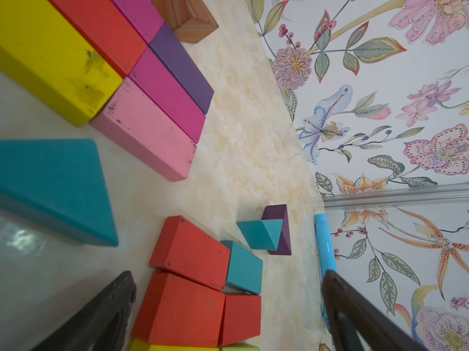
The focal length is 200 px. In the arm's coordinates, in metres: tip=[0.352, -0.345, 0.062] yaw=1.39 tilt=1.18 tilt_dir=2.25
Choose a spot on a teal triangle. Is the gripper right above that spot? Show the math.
Teal triangle: pixel (41, 179)
Where the gripper would land: (175, 275)
Error right in the image: about -0.071 m
Error up in the image: about 0.036 m
Image right, in the arm's axes = (cos(yaw), sin(yaw)) = (cos(1.39), sin(1.39)) = (0.180, 0.984)
Image up, in the arm's axes = (-sin(yaw), cos(yaw)) = (-0.984, 0.180)
Move = error right * image right + error up * image up = -0.071 * (0.180, 0.984) + 0.036 * (-0.984, 0.180) = (-0.048, -0.063) m
New position = tip + move = (0.352, -0.345) + (-0.048, -0.063) = (0.304, -0.408) m
Distance to move = sqrt((-0.048)^2 + (-0.063)^2) = 0.079 m
Lined up (within 0.02 m)? 0.079 >= 0.02, so no
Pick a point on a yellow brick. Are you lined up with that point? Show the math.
Yellow brick: pixel (21, 35)
Where the gripper would land: (175, 275)
Error right in the image: about -0.083 m
Error up in the image: about 0.087 m
Image right, in the arm's axes = (cos(yaw), sin(yaw)) = (cos(1.39), sin(1.39)) = (0.180, 0.984)
Image up, in the arm's axes = (-sin(yaw), cos(yaw)) = (-0.984, 0.180)
Move = error right * image right + error up * image up = -0.083 * (0.180, 0.984) + 0.087 * (-0.984, 0.180) = (-0.101, -0.066) m
New position = tip + move = (0.352, -0.345) + (-0.101, -0.066) = (0.251, -0.411) m
Distance to move = sqrt((-0.101)^2 + (-0.066)^2) = 0.121 m
Lined up (within 0.02 m)? 0.121 >= 0.02, so no
